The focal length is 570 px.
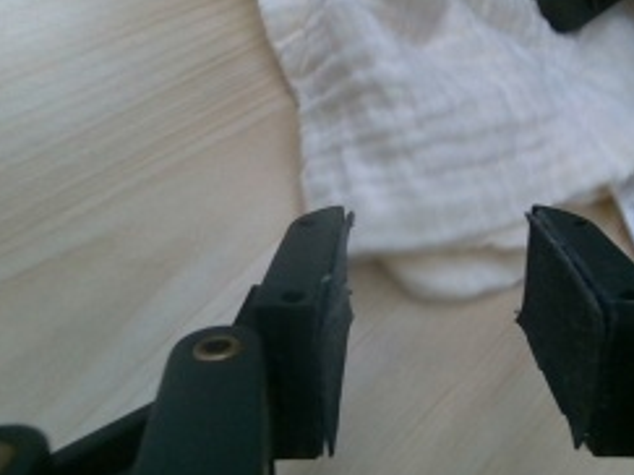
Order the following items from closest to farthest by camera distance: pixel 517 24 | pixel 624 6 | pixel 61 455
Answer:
pixel 61 455, pixel 517 24, pixel 624 6

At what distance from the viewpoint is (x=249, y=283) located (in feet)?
0.517

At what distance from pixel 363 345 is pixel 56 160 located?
0.334 feet

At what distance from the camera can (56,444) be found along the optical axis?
0.132 meters

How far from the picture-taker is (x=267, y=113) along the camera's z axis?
0.625 feet

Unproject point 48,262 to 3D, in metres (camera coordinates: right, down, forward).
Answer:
(-0.068, 0.006, 0.154)

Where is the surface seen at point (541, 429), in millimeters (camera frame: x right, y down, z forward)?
(60, 51, 147)

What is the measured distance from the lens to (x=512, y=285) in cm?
16.9

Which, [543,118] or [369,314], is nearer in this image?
[369,314]

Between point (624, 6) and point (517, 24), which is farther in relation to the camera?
point (624, 6)

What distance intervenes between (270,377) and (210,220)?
0.313 feet

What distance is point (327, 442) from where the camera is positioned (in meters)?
0.081

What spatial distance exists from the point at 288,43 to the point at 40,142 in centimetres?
8.8

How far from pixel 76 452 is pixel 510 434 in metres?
0.113

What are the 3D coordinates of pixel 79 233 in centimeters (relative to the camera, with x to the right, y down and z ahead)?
(-6.2, -0.1, 15.9)

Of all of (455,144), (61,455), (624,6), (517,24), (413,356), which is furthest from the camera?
(624,6)

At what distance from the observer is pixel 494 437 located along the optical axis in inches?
5.67

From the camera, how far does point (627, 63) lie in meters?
0.225

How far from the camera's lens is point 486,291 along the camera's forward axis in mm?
166

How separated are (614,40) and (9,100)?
9.15 inches

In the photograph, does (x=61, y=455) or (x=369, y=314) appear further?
(x=369, y=314)

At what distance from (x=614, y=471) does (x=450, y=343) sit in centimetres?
5.4

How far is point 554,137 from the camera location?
189mm
